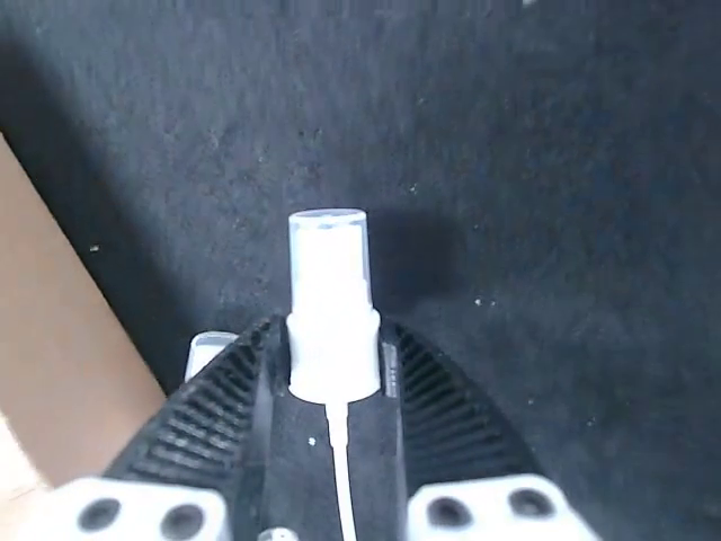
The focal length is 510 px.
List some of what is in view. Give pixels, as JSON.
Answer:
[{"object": "dip tube", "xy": [339, 462]}]

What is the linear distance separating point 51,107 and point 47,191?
2.8cm

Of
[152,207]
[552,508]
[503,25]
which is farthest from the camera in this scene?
[152,207]

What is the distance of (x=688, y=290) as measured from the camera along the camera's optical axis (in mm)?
119

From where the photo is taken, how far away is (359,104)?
0.130 m

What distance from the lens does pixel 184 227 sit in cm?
15.7

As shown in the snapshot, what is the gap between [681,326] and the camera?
121mm

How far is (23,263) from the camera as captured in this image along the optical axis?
0.514 feet

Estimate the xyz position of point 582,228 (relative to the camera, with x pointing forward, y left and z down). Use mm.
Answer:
(122, -55, -9)

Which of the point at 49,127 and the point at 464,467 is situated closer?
the point at 464,467

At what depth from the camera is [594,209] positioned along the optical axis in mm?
120

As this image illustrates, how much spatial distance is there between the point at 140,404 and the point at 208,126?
95mm

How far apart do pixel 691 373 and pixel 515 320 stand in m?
0.042

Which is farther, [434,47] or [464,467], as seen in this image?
[434,47]

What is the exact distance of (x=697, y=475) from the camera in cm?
12.9

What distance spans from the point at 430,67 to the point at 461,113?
0.043 feet

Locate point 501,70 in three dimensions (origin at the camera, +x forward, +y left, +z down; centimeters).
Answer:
(11.8, -3.4, -4.5)

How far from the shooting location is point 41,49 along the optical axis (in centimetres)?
15.6
